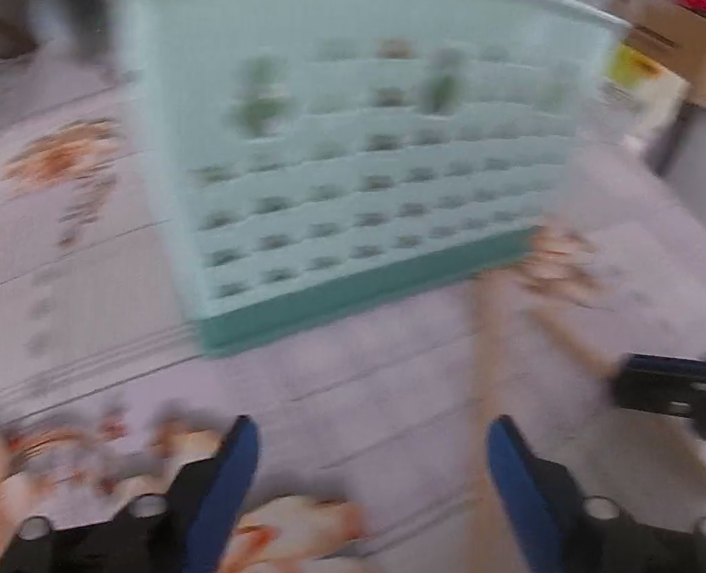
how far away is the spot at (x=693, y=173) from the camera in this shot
Roughly 1115 millimeters.

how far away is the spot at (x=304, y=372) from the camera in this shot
Roughly 180 millimeters.

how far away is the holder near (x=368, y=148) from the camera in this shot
Roughly 142 millimeters.

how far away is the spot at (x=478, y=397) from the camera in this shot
Roughly 177 millimeters.

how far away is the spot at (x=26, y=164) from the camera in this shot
Roughly 283 millimeters.

